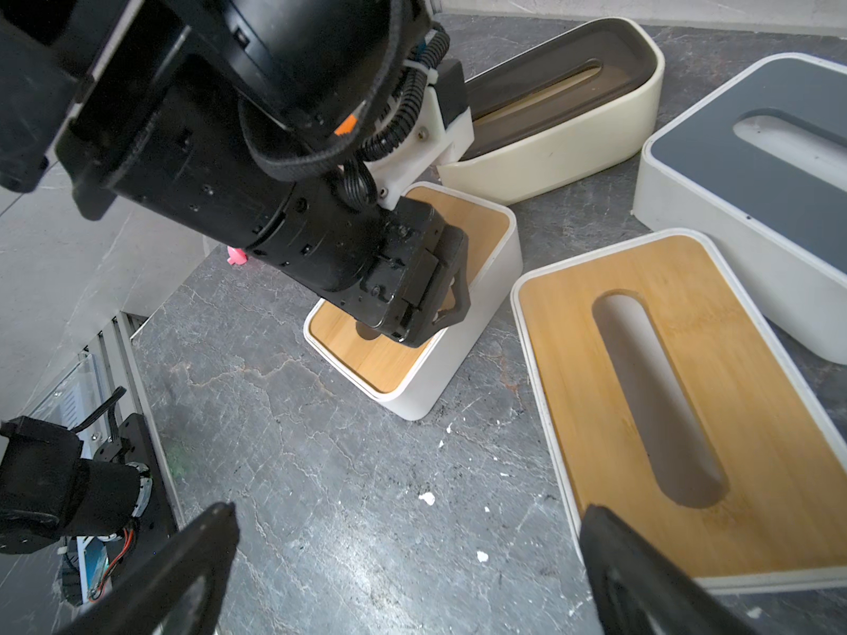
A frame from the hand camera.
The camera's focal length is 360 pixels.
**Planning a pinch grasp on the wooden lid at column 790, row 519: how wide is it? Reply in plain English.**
roughly 0.122 metres

